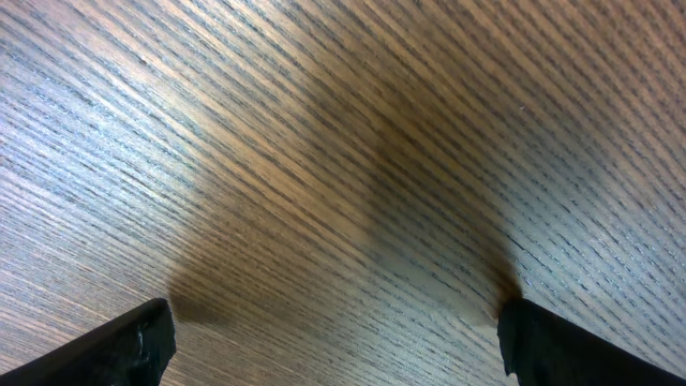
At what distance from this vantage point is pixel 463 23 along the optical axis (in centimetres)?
6.9

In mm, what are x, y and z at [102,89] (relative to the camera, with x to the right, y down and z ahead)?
(-53, -23, 76)

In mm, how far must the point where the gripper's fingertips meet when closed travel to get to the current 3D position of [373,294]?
11

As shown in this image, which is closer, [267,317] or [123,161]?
[123,161]

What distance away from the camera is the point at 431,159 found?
81mm

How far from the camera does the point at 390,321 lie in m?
0.10

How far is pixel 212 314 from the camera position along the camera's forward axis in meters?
0.10

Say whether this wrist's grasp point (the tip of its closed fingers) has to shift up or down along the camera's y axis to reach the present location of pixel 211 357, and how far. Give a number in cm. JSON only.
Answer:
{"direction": "down", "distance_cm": 1.9}

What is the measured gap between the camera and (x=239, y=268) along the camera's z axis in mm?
95

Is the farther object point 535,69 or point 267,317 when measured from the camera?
point 267,317

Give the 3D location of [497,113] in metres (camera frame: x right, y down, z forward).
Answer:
(0.034, -0.018, 0.077)

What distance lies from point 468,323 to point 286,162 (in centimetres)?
7.1

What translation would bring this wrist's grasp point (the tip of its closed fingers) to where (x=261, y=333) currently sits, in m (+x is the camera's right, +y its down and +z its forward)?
(-0.024, 0.009, 0.010)

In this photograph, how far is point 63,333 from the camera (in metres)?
0.11

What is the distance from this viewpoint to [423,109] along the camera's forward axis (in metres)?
0.08

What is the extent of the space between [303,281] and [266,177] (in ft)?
0.10

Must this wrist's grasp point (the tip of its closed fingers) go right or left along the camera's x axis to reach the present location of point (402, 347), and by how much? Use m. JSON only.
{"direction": "right", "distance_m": 0.019}

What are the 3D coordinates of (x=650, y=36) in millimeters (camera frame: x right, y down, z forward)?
(63, -32, 71)

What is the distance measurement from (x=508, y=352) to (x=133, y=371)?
0.322 feet

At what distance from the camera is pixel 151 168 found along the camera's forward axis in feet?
0.27

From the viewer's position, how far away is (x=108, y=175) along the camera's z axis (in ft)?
0.28

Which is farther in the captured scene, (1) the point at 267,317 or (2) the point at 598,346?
(1) the point at 267,317

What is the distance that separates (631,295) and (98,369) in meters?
0.14

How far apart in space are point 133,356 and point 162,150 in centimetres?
4.8
